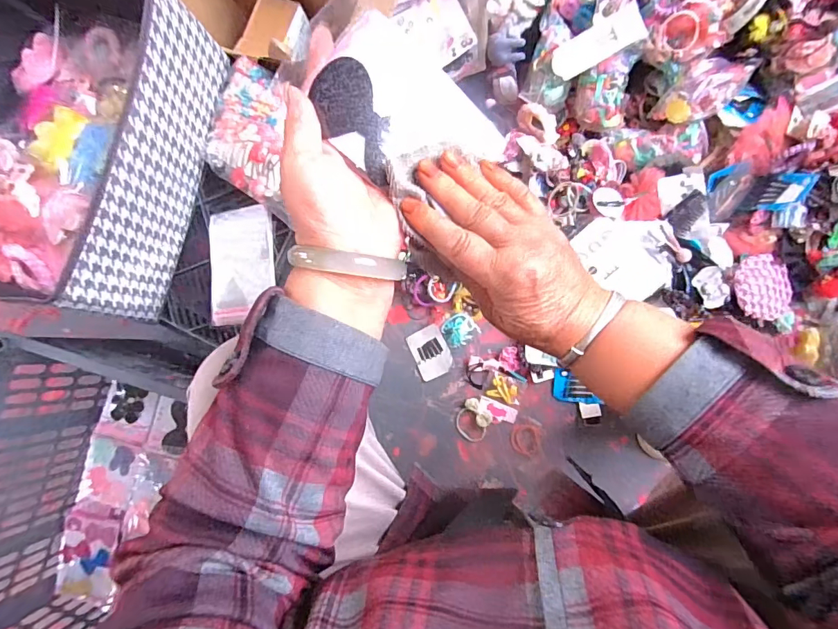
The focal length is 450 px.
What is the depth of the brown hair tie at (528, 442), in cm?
74.7
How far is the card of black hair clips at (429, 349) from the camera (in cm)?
78.3
